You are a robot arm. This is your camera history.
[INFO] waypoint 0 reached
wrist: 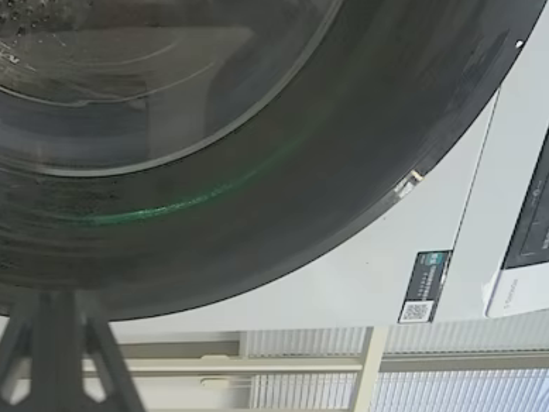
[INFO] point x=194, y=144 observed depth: 0.464m.
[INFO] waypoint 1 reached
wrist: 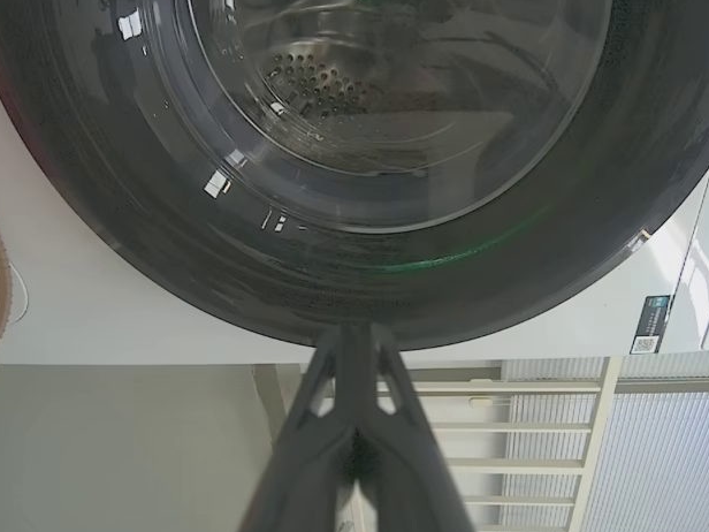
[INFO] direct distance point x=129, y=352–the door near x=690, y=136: 0.486m.
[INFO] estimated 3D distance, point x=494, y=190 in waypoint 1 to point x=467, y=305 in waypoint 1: 0.095m.
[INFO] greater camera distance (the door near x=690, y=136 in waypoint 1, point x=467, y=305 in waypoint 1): Point x=467, y=305 in waypoint 1.
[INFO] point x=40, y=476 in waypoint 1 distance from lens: 0.724m.
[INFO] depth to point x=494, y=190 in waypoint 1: 0.449m.
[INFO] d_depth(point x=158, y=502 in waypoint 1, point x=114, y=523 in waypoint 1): 0.161m.
